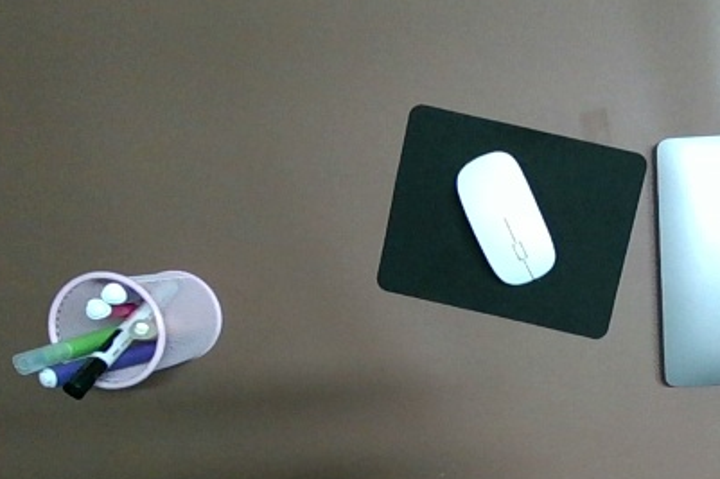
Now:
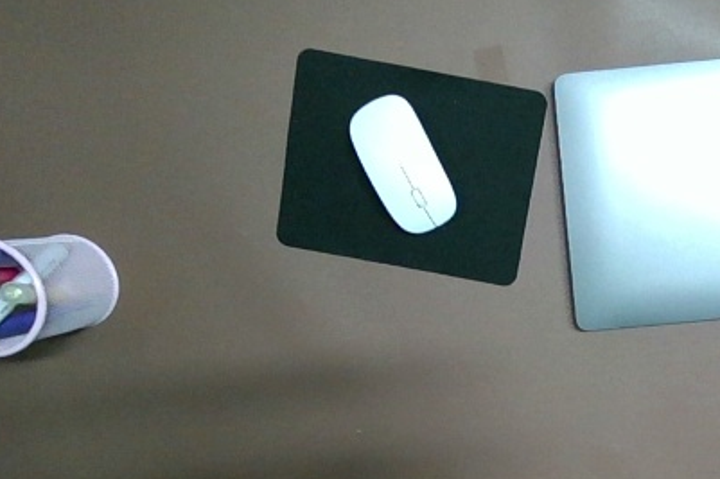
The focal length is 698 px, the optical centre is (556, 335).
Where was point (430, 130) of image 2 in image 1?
[533, 186]
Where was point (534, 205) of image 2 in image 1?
[629, 262]
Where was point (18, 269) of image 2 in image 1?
[138, 305]
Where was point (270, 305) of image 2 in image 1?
[366, 347]
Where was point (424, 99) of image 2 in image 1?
[529, 157]
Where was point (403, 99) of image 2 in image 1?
[509, 156]
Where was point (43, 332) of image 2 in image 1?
[159, 365]
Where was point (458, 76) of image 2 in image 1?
[563, 136]
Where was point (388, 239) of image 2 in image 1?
[486, 289]
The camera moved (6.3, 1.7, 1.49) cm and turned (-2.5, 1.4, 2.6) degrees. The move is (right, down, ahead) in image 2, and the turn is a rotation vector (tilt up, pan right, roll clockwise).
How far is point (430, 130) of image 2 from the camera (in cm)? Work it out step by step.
Match in image 1: (533, 186)
Lens distortion: small
Corrected for the turn = (533, 186) rotated by (2.5, -1.4, -2.6) degrees = (508, 155)
Parallax in x = 508 - 430 = 78 px
Pixels from centre = 508 - 556 = -48 px
Depth = (focal length * move right - pixels from centre * move ahead) / parallax = (698 * 6.3 - (-48) * 1.49) / 78 = (4397.4 - (-71.52)) / 78 = 4468.92 / 78 = 57.3 cm
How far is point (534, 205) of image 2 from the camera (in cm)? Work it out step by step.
Match in image 1: (629, 262)
Lens distortion: small
Corrected for the turn = (629, 262) rotated by (2.5, -1.4, -2.6) degrees = (608, 228)
Parallax in x = 608 - 534 = 74 px
Pixels from centre = 608 - 556 = 52 px
Depth = (focal length * move right - pixels from centre * move ahead) / parallax = (698 * 6.3 - 52 * 1.49) / 74 = (4397.4 - 77.48) / 74 = 4319.92 / 74 = 58.4 cm
